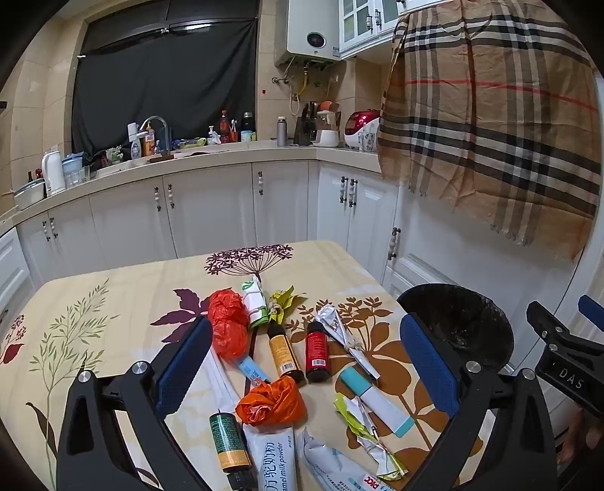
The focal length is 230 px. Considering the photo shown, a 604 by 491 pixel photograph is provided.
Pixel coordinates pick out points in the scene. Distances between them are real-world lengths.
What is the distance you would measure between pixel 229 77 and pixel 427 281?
1744 millimetres

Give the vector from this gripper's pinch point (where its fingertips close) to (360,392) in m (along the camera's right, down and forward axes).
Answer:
(0.052, 0.096, 0.054)

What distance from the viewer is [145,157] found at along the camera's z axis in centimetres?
120.8

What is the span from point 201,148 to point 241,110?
16.06 inches

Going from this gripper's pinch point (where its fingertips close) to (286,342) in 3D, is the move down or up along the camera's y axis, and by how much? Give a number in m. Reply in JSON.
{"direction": "down", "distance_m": 0.058}

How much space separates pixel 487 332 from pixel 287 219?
1.079 metres

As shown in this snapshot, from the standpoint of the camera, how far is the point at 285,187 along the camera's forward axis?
1167 mm

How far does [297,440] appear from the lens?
15.0 cm

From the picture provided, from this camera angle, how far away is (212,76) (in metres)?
1.202

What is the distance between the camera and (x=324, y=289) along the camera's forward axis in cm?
34.5

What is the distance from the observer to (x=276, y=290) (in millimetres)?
345

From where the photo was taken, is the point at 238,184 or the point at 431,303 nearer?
the point at 431,303

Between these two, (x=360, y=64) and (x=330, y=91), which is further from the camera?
(x=330, y=91)

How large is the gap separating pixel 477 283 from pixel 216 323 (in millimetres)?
597

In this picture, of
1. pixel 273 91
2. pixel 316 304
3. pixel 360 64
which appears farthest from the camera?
pixel 273 91

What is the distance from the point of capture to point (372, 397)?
179mm

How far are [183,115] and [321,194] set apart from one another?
45.11 inches

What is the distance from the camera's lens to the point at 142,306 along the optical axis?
29.0 cm

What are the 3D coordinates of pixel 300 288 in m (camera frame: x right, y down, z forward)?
(-0.007, 0.053, 0.349)

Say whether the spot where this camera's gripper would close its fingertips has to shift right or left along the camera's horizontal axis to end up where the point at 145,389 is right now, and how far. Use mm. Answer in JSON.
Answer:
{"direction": "left", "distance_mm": 51}

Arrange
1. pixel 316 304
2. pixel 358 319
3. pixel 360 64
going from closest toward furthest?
pixel 358 319, pixel 316 304, pixel 360 64

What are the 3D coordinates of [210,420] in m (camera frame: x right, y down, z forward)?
(-0.080, 0.141, 0.146)

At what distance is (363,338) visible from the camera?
0.261 meters

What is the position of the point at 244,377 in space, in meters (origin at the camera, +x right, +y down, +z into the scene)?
(-0.063, 0.128, 0.210)

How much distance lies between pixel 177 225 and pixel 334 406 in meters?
1.106

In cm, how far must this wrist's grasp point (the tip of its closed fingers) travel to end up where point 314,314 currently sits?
17.6

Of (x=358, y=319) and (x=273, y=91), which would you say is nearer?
(x=358, y=319)
